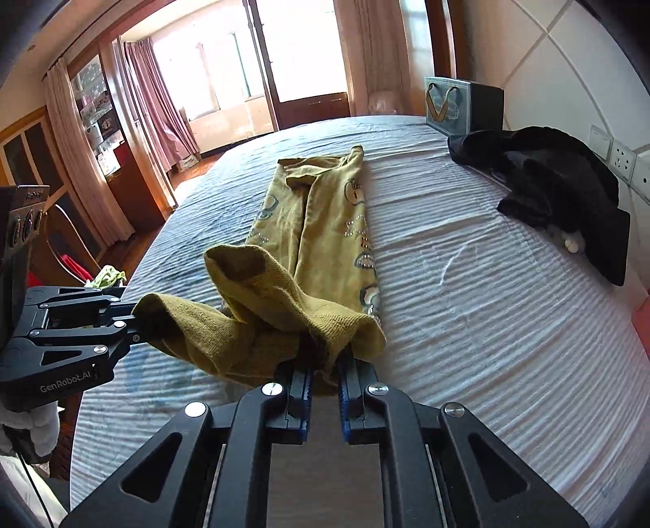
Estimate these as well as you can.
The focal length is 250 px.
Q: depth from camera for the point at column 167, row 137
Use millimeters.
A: 2686
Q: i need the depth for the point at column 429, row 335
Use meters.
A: 0.196
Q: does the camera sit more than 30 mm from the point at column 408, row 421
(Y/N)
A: Y
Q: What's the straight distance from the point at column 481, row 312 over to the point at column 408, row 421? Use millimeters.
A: 184
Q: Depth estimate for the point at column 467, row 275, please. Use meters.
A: 0.232
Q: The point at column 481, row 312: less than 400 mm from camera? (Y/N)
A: Y
